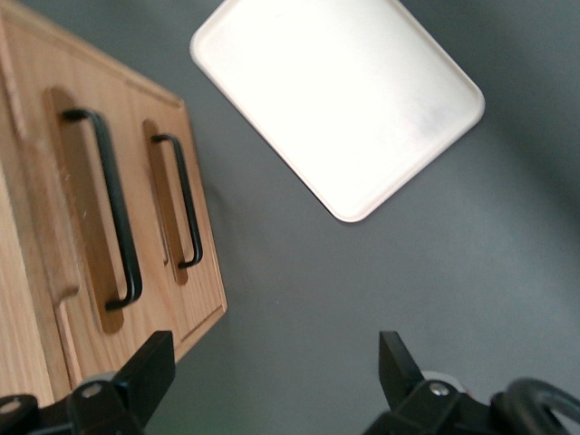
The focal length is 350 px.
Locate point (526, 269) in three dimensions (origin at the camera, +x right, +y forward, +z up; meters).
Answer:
(0.337, 0.501, -0.075)

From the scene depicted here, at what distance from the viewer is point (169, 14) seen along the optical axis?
54.7 centimetres

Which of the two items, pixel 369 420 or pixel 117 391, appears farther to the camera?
pixel 369 420

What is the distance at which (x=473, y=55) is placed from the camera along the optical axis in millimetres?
488

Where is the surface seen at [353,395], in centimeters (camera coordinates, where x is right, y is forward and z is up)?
(9.5, 55.5, -28.5)

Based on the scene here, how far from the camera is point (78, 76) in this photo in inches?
12.22

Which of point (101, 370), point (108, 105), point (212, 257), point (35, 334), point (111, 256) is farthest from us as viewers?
point (212, 257)

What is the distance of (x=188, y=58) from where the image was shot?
1.800ft

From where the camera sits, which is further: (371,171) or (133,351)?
(371,171)

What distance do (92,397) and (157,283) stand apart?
29.9cm

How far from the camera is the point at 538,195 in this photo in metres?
0.490

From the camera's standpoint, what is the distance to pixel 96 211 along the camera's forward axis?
0.963ft

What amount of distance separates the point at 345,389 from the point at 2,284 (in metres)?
0.485

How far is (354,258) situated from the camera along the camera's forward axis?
53.7 cm

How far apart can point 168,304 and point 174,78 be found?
0.362 meters

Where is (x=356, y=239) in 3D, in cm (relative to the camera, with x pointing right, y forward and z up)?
(9.5, 53.4, -3.4)

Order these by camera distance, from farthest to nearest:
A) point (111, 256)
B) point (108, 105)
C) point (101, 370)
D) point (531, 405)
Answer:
point (108, 105), point (111, 256), point (101, 370), point (531, 405)

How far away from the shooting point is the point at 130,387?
0.351 ft

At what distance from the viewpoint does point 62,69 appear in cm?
29.4

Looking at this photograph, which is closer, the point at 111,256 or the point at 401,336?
the point at 111,256

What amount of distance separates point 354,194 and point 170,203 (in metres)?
0.263

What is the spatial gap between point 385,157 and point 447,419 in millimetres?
464

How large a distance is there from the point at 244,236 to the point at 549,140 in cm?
46.4
